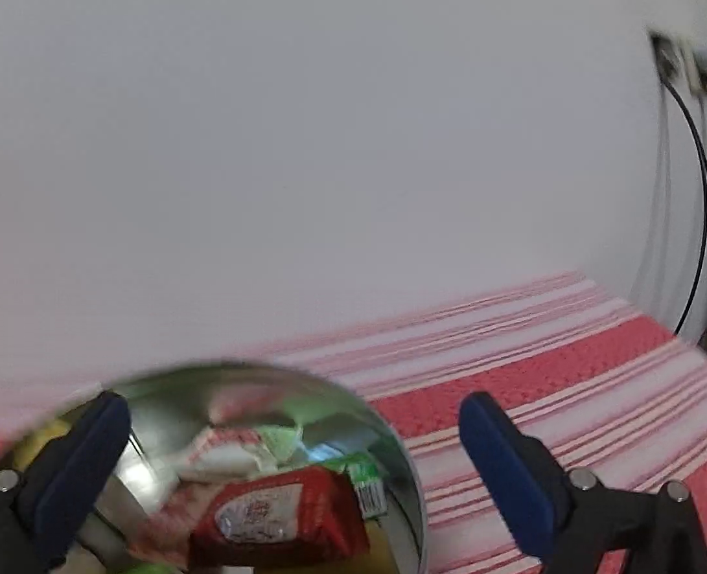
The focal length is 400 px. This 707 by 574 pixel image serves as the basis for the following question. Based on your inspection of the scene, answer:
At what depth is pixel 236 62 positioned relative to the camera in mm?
291

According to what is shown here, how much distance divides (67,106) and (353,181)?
0.281m

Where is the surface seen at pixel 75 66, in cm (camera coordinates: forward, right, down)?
(25.8, -24.6, -20.5)

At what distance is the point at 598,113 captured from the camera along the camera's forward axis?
0.356 m

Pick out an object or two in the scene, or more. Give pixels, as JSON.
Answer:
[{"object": "red packet", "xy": [285, 516]}]

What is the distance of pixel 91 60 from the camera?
26.0cm

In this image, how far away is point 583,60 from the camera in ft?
1.088

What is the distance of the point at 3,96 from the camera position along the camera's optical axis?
0.813 ft

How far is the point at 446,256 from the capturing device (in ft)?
1.288

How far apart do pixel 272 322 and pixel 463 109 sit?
27.8 cm

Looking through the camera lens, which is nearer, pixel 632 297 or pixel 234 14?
pixel 234 14

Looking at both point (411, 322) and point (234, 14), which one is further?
point (411, 322)

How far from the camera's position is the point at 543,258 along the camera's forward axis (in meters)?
0.413

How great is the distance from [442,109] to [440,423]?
0.869 ft

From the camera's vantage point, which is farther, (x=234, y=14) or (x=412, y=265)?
(x=412, y=265)

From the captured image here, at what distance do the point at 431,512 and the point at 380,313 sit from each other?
237mm

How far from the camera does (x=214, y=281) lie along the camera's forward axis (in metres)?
0.365

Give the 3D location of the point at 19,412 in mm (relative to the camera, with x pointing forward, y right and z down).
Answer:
(303, -352, 142)
